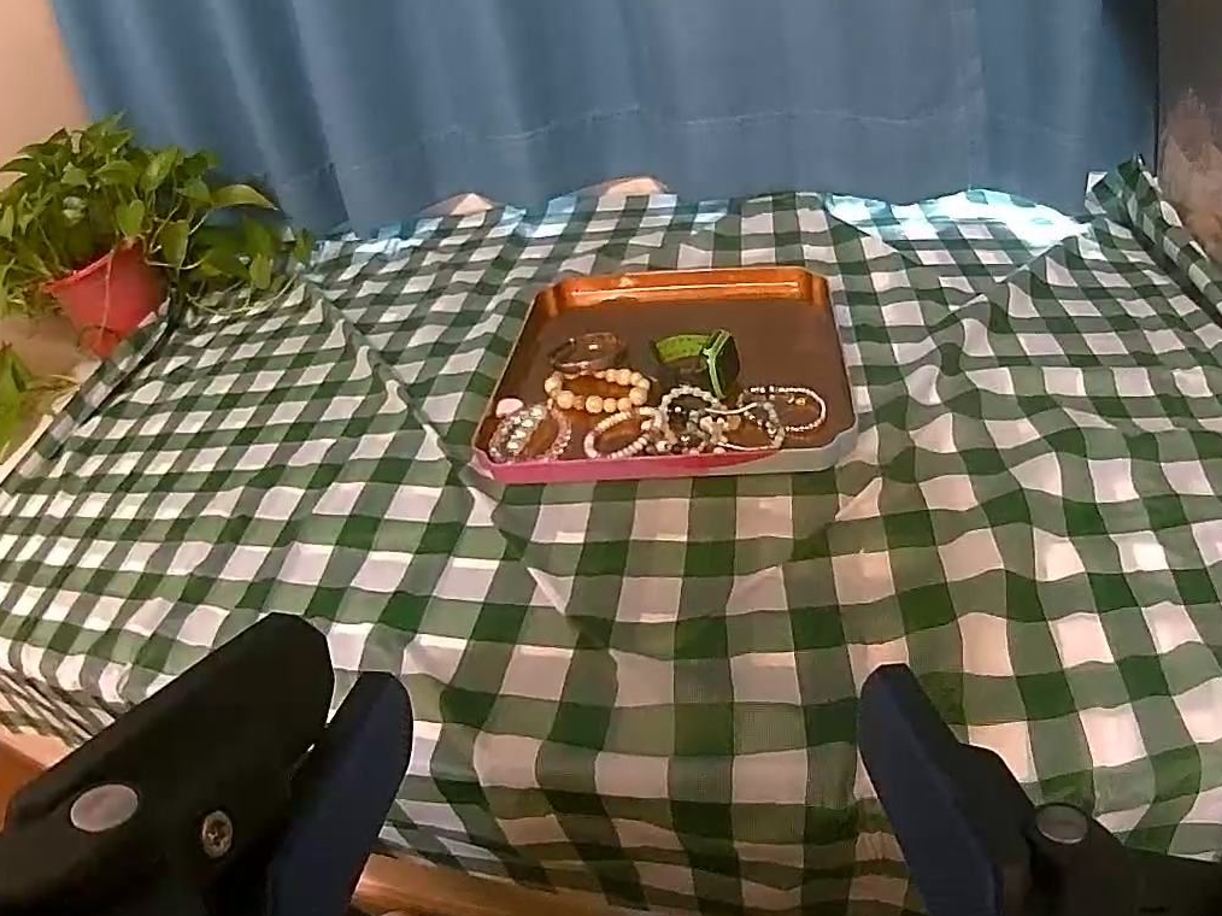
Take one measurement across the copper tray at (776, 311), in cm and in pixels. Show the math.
Real size ≈ 25.6 cm
Edge pixels: (499, 383), (844, 365)
Size in pixels = √((844 - 499)² + (383 - 365)²) = 345 px
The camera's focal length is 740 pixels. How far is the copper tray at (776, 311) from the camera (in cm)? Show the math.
Distance = focal length × real size / size in pixels = 740 × 25.6 / 345 = 54.9 cm
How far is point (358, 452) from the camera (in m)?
0.52
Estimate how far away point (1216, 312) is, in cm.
47.4
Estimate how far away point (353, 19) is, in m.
0.66
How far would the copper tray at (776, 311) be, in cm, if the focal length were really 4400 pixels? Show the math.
Distance = focal length × real size / size in pixels = 4400 × 25.6 / 345 = 326.5 cm
